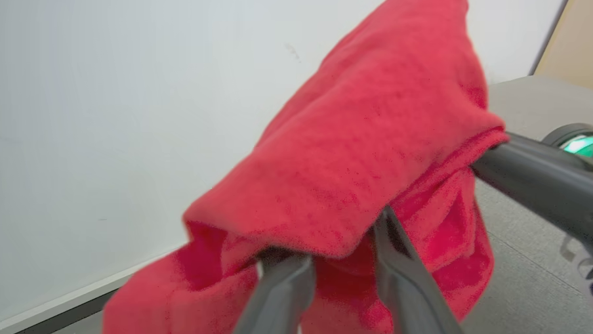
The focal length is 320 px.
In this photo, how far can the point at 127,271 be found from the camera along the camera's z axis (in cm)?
59.5

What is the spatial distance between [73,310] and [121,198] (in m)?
0.23

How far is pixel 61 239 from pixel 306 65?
0.49 meters

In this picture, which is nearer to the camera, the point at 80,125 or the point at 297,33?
the point at 80,125

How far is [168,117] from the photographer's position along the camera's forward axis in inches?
20.31

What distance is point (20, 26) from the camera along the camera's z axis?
1.233ft

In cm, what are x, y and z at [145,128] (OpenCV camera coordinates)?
(-22.0, -5.6, 50.5)

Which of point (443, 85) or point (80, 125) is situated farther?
point (80, 125)

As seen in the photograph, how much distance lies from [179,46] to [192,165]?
0.639 ft

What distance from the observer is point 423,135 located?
0.313ft

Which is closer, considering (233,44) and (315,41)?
(233,44)

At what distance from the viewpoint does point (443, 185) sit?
108mm

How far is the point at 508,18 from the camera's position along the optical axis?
3.112ft

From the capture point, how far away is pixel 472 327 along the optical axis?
406 millimetres

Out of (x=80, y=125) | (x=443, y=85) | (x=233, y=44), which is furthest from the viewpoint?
(x=233, y=44)

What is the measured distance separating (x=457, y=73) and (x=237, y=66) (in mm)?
479

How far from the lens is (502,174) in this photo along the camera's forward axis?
0.396 ft

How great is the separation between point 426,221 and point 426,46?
0.06 m

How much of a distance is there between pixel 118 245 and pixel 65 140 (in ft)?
0.67

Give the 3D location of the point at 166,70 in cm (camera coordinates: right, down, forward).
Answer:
(-18.0, -13.5, 48.3)

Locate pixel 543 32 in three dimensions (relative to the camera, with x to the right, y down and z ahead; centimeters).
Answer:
(96.8, -53.6, 115.2)

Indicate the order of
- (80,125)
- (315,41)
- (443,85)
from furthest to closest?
1. (315,41)
2. (80,125)
3. (443,85)

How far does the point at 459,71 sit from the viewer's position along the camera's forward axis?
0.10 meters
